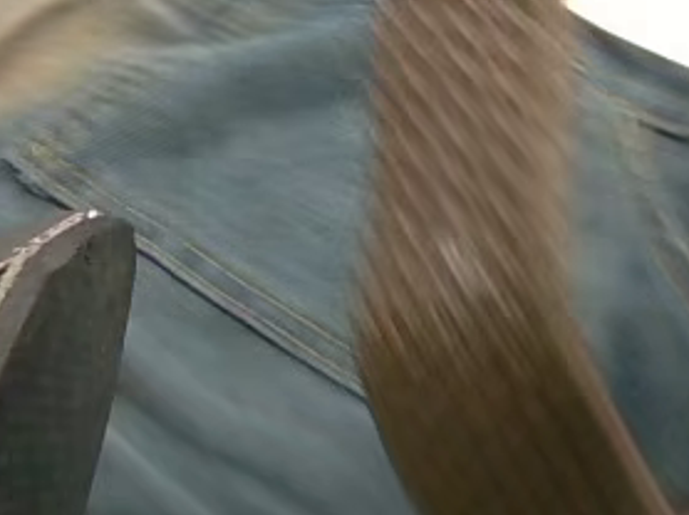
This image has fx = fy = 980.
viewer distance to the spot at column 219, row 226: 265 mm.
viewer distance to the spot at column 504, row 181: 111 mm.
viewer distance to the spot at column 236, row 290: 253 mm.
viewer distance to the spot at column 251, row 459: 223 mm.
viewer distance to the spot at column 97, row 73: 289 mm.
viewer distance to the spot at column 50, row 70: 290 mm.
